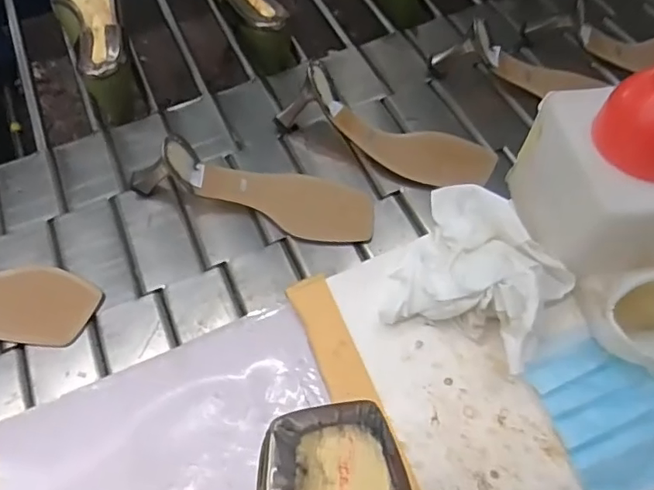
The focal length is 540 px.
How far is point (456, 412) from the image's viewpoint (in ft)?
1.288

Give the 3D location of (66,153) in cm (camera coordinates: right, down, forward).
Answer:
(-28.8, -10.1, 59.8)

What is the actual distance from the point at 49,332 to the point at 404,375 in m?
0.314

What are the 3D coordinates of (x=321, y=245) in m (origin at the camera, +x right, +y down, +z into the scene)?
(-0.005, 0.000, 0.532)

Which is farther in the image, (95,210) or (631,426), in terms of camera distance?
(95,210)

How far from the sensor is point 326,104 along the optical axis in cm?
56.9

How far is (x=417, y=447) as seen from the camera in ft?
1.253

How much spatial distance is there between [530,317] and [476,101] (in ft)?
1.150

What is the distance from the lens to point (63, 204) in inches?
22.22

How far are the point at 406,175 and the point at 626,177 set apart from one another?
234 millimetres

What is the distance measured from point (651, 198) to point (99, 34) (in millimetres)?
580

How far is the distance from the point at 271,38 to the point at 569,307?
1.490 ft

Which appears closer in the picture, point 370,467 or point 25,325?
point 370,467

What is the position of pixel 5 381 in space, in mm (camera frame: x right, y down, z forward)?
(-279, 118, 469)

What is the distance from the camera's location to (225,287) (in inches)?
20.11

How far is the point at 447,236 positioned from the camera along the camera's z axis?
44.8 cm

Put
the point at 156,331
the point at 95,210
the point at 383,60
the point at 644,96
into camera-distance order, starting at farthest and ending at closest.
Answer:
the point at 383,60 → the point at 95,210 → the point at 156,331 → the point at 644,96

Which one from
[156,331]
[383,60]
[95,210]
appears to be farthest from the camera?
[383,60]

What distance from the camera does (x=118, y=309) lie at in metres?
0.499

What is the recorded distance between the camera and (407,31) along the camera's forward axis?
2.254ft

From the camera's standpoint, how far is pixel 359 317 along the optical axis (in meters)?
0.426

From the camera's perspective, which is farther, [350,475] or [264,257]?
[264,257]

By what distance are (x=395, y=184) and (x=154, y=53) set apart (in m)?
0.591
